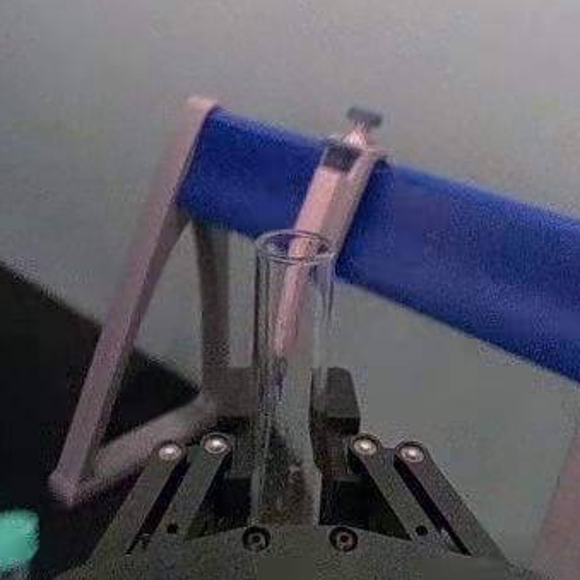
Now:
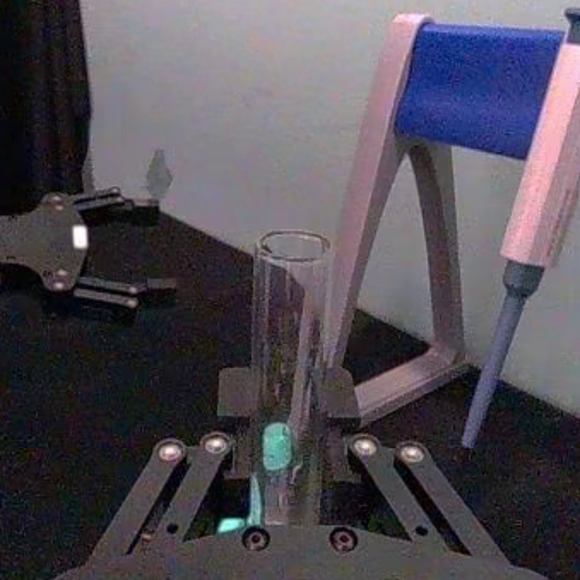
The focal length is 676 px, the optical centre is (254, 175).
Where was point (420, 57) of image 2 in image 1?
[206, 140]
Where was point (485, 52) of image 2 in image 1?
[262, 148]
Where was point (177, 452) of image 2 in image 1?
on the gripper
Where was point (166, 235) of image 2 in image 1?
out of view
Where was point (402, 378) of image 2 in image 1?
[168, 429]
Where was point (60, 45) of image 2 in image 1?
out of view
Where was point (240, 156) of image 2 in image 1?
[34, 185]
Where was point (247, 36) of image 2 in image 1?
[52, 68]
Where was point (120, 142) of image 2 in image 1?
out of view
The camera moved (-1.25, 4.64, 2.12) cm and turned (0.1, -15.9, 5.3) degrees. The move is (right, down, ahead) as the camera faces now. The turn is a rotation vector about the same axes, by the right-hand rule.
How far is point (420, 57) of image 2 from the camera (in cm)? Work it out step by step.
Match in image 1: (206, 140)
Lens distortion: small
With the camera's turn undone = (206, 140) rotated by (-0.1, 15.9, -5.3) degrees = (392, 136)
Shift in y = 136 - 57 = 79 px
Pixels from centre = 136 - 175 = -39 px
Depth = (focal length · move down - pixels from centre · move ahead) / shift = (676 · 4.64 - (-39) · 2.12) / 79 = (3136.64 - (-82.68)) / 79 = 3219.32 / 79 = 40.8 cm
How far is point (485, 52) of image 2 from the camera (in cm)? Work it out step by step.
Match in image 1: (262, 148)
Lens distortion: small
With the camera's turn undone = (262, 148) rotated by (-0.1, 15.9, -5.3) degrees = (452, 138)
Shift in y = 138 - 52 = 86 px
Pixels from centre = 138 - 175 = -37 px
Depth = (focal length · move down - pixels from centre · move ahead) / shift = (676 · 4.64 - (-37) · 2.12) / 86 = (3136.64 - (-78.44)) / 86 = 3215.08 / 86 = 37.4 cm
